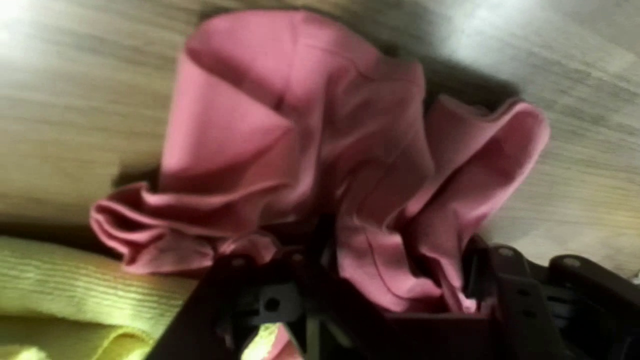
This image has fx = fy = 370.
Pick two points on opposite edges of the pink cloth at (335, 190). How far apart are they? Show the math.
Actual size ≈ 10.8 cm
Edge pixels: (170, 120), (464, 245)
Size in the image = √((464 - 170)² + (245 - 120)²) = 319 px
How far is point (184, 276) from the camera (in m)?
0.14
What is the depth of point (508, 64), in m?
0.12
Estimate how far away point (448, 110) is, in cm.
11.9
